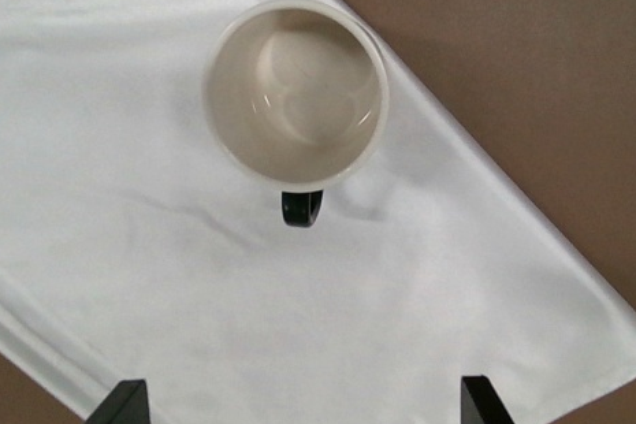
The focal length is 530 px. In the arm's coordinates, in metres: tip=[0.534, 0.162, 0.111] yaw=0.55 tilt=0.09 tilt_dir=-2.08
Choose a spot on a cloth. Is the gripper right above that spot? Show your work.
Cloth: at (296, 421)
Going straight down, the gripper lands at: (344, 241)
Offset right in the picture ≈ -0.036 m
Offset up in the picture ≈ -0.137 m
Picture right, in the arm's axes = (cos(yaw), sin(yaw)) = (cos(0.55), sin(0.55)) = (0.853, 0.523)
Picture up, in the arm's axes = (-sin(yaw), cos(yaw)) = (-0.523, 0.853)
Move = offset right × picture right + offset up × picture up = -0.036 × (0.853, 0.523) + (-0.137) × (-0.523, 0.853) = (0.041, -0.136) m
New position = tip + move = (0.534, 0.162) + (0.041, -0.136) = (0.575, 0.026) m
Distance to move = √(0.041² + (-0.136)²) = 0.142 m
Lined up (within 0.02 m)? 0.142 ≥ 0.02, so no
